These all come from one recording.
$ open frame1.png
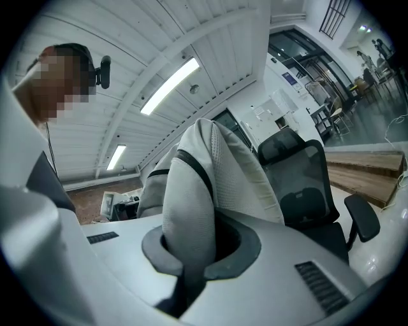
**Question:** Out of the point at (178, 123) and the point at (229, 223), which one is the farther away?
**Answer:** the point at (178, 123)

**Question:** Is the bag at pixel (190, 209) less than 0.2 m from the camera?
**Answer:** yes

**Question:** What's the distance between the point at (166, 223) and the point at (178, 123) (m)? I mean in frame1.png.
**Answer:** 3.2 m

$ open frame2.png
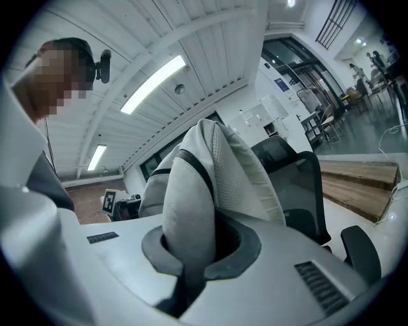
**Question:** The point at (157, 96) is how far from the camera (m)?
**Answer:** 1.7 m

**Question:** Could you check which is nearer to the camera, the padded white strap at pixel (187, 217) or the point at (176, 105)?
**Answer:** the padded white strap at pixel (187, 217)

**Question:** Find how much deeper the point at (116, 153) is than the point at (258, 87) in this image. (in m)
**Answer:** 0.4 m

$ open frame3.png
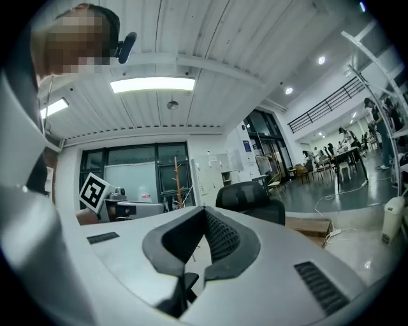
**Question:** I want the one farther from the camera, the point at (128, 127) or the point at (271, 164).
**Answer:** the point at (271, 164)

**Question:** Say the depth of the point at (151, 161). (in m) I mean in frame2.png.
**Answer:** 3.5 m

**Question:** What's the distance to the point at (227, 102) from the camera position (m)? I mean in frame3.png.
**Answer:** 2.1 m

